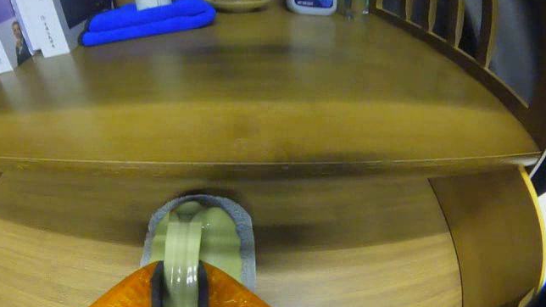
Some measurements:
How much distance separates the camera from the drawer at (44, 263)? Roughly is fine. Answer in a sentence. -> The camera sees the drawer at (44, 263) at a depth of 15cm.
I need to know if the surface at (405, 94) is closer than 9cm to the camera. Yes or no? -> no
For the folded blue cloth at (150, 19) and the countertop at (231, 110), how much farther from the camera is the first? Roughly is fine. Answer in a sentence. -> The difference in camera distance, the folded blue cloth at (150, 19) minus the countertop at (231, 110), is 8cm.
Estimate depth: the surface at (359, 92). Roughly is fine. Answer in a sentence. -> In camera coordinates, the surface at (359, 92) has a depth of 16cm.
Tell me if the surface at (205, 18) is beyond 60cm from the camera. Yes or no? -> no
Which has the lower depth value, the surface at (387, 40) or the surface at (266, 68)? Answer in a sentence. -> In the depth comparison of the surface at (387, 40) and the surface at (266, 68), the closer one is the surface at (266, 68).
